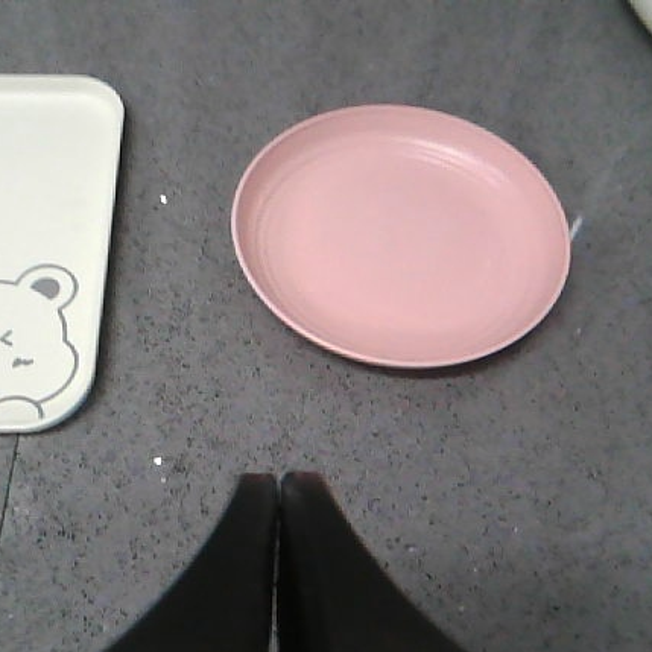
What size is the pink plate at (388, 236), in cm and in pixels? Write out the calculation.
Physical span ≈ 19.6 cm
Endpoints: (233, 236), (567, 236)
Apparent span = 567 − 233 = 334 px
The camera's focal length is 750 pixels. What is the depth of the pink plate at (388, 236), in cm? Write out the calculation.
Depth = focal length × physical span ÷ apparent span = 750 × 19.6 ÷ 334 = 44.0 cm
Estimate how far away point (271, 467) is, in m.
0.39
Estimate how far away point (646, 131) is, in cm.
53.5
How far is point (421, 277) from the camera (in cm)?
45.3
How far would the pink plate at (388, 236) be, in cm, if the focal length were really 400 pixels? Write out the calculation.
Depth = focal length × physical span ÷ apparent span = 400 × 19.6 ÷ 334 = 23.5 cm
